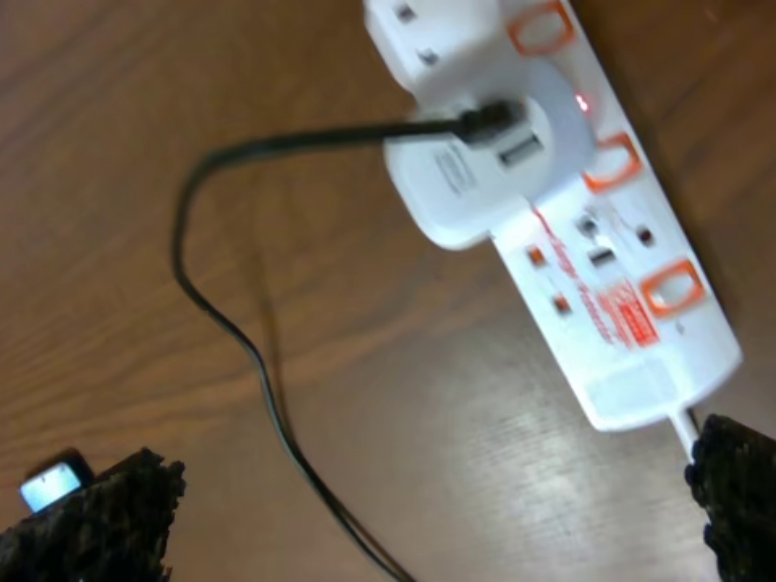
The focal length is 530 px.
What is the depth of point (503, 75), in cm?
17.3
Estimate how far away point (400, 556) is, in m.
0.308
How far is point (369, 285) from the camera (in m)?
0.267
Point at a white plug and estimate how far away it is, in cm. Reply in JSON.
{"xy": [468, 185], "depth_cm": 17.9}
